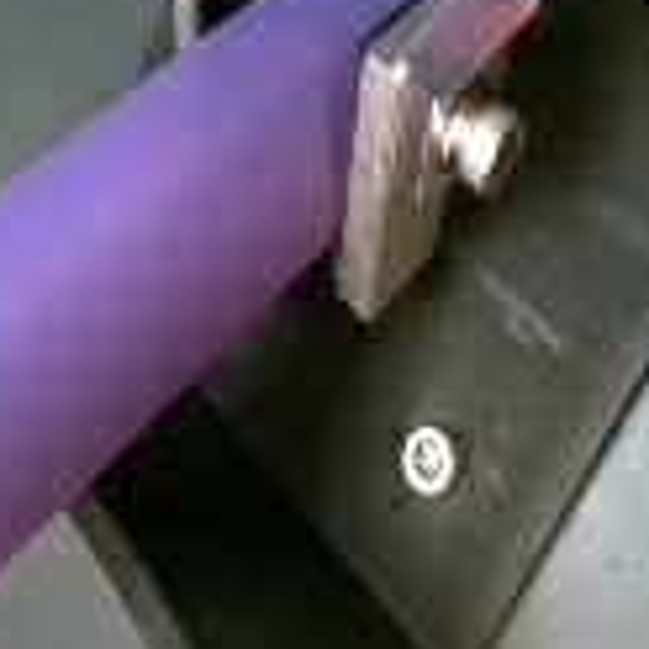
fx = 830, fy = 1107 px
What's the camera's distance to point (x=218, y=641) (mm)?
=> 124 mm
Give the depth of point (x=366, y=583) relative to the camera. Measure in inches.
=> 6.5 in
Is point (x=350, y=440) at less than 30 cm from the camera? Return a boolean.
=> true
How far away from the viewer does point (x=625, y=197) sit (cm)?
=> 14.4 cm
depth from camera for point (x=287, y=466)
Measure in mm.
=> 173 mm
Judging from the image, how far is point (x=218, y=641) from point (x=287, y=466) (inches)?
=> 2.0 in
